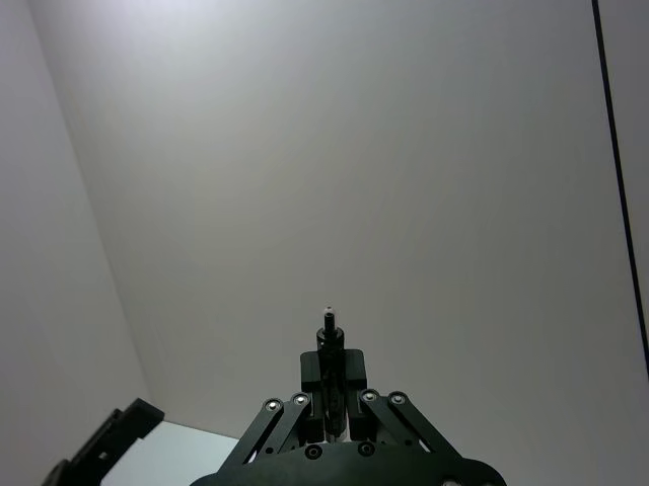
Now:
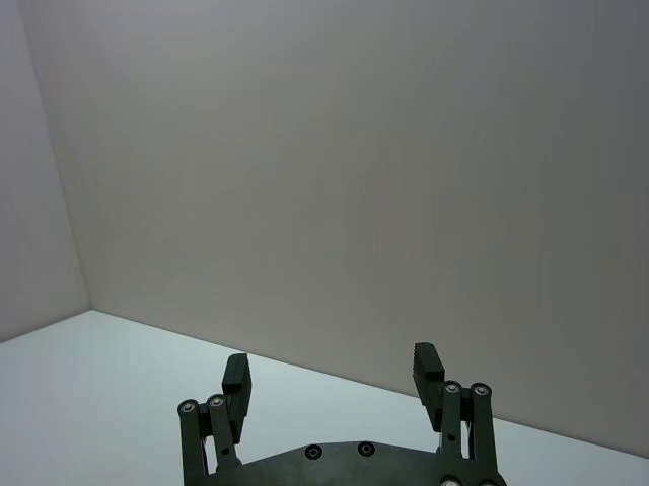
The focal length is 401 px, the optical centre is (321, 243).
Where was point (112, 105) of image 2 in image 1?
[164, 255]
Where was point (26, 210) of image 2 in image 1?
[102, 348]
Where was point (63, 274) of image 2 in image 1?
[134, 397]
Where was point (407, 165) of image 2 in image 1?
[418, 298]
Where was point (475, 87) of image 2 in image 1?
[461, 239]
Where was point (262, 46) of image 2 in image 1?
[284, 210]
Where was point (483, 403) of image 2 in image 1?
on the gripper
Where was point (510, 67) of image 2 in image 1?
[486, 224]
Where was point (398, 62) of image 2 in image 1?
[396, 221]
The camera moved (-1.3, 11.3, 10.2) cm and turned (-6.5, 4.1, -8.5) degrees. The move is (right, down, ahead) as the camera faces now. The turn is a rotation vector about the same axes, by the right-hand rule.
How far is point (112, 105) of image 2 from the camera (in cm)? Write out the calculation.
Same point in image 1: (164, 255)
Lens distortion: small
With the camera's turn undone = (164, 255) rotated by (6.5, -4.1, 8.5) degrees = (132, 183)
Parallax in y = 183 - 105 = 78 px
Pixels from centre = 183 - 243 = -60 px
Depth = (focal length × move down - pixels from centre × move ahead) / parallax = (401 × 11.3 - (-60) × 10.2) / 78 = (4531.3 - (-612)) / 78 = 5143.3 / 78 = 65.9 cm
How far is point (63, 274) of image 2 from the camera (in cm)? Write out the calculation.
Same point in image 1: (134, 397)
Lens distortion: small
With the camera's turn undone = (134, 397) rotated by (6.5, -4.1, 8.5) degrees = (87, 321)
Parallax in y = 321 - 274 = 47 px
Pixels from centre = 321 - 243 = 78 px
Depth = (focal length × move down - pixels from centre × move ahead) / parallax = (401 × 11.3 - 78 × 10.2) / 47 = (4531.3 - 795.6) / 47 = 3735.7 / 47 = 79.5 cm
